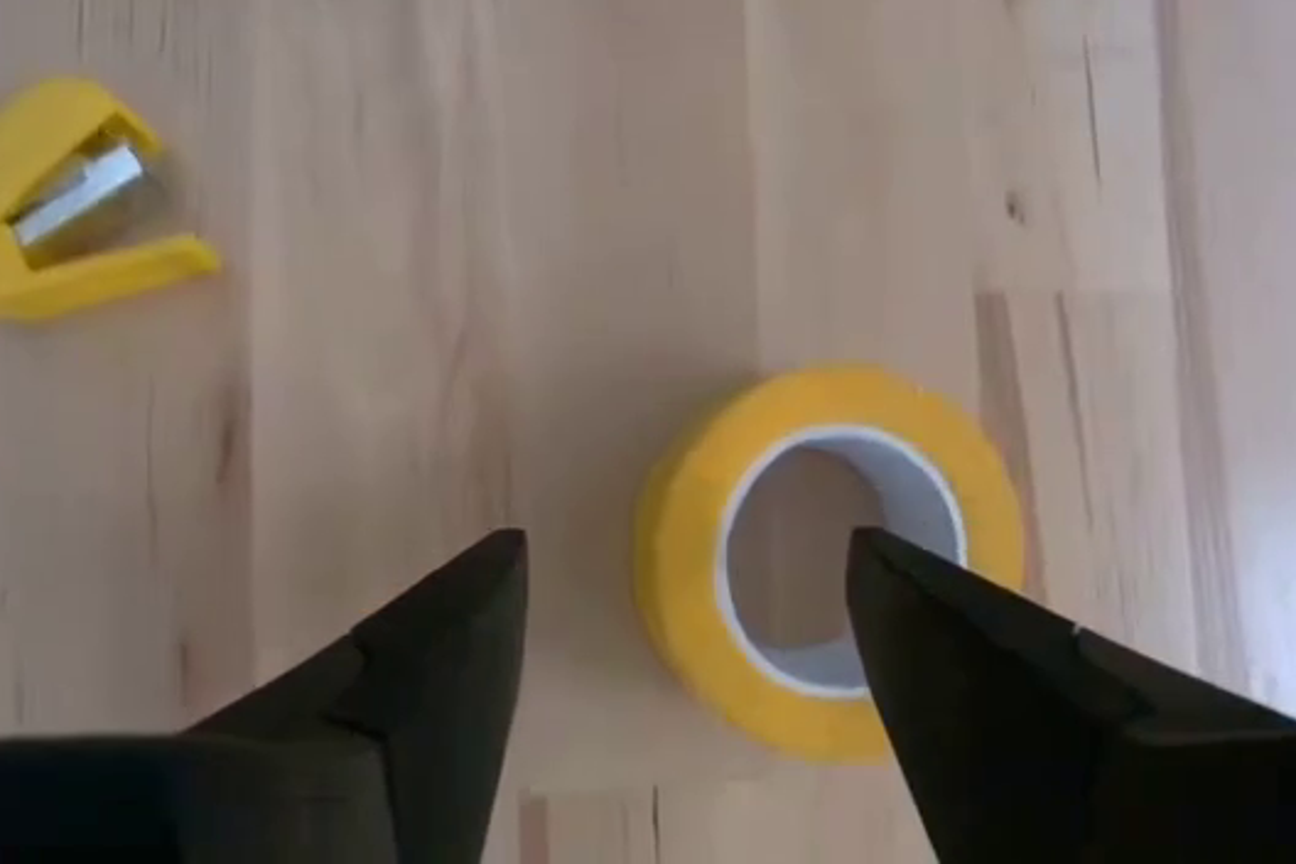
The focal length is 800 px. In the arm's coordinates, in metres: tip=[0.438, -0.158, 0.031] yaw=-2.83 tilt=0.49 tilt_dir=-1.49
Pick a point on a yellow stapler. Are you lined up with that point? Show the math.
Yellow stapler: at (40, 207)
Going straight down, the gripper lands at: (685, 555)
Gap right in the picture ≈ -0.099 m
Gap up in the picture ≈ 0.052 m
Picture right, in the arm's axes = (cos(yaw), sin(yaw)) = (cos(-2.83), sin(-2.83)) = (-0.952, -0.307)
Picture up, in the arm's axes = (-sin(yaw), cos(yaw)) = (0.307, -0.952)
Move = gap right · picture right + gap up · picture up = -0.099 · (-0.952, -0.307) + 0.052 · (0.307, -0.952) = (0.110, -0.019) m
New position = tip + move = (0.438, -0.158) + (0.110, -0.019) = (0.548, -0.177) m
Distance to move = √(0.110² + (-0.019)²) = 0.112 m
Lined up (within 0.02 m)? 0.112 ≥ 0.02, so no
